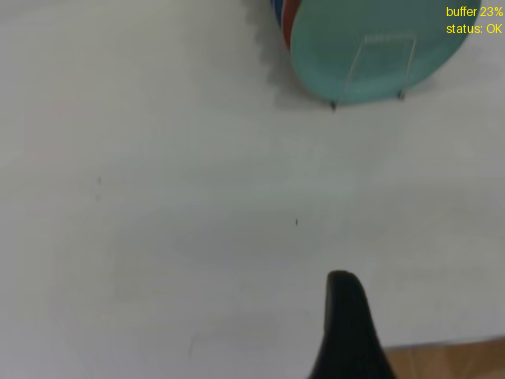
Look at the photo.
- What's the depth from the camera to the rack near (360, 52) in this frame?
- About 54.6cm from the camera.
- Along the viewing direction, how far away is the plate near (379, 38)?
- 53.9cm.
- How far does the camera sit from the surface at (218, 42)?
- Roughly 62.3cm.
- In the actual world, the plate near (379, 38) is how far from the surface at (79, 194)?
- Looks like 36.7cm.
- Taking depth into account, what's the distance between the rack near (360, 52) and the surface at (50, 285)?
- My estimate is 40.7cm.
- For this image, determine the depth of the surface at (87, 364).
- Somewhere near 43.2cm.
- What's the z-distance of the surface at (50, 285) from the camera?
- Roughly 46.7cm from the viewpoint.
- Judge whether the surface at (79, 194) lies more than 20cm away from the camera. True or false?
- true
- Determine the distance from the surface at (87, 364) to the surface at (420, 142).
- Approximately 41.2cm.
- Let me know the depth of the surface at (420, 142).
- 55.0cm, roughly.
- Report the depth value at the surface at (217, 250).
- It's 48.4cm away.
